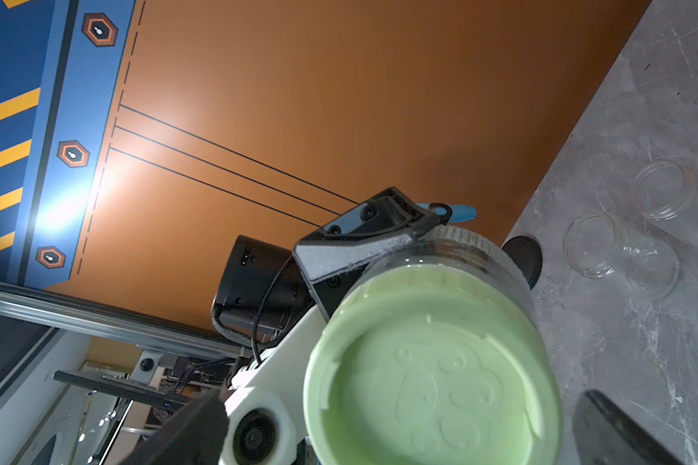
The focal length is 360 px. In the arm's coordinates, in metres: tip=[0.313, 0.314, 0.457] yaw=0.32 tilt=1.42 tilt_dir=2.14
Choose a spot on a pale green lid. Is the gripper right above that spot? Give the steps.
Pale green lid: pixel (433, 399)
Where the gripper would land: (499, 435)
Offset right in the image ≈ -0.009 m
Offset up in the image ≈ 0.009 m
Image right, in the arm's axes = (cos(yaw), sin(yaw)) = (cos(0.32), sin(0.32)) = (0.949, 0.315)
Image up, in the arm's axes = (-sin(yaw), cos(yaw)) = (-0.315, 0.949)
Move = offset right * image right + offset up * image up = -0.009 * (0.949, 0.315) + 0.009 * (-0.315, 0.949) = (-0.011, 0.006) m
New position = tip + move = (0.313, 0.314) + (-0.011, 0.006) = (0.302, 0.320) m
Distance to move = sqrt((-0.011)^2 + 0.006^2) = 0.013 m
Lined up (within 0.02 m)? 0.013 < 0.02, so yes
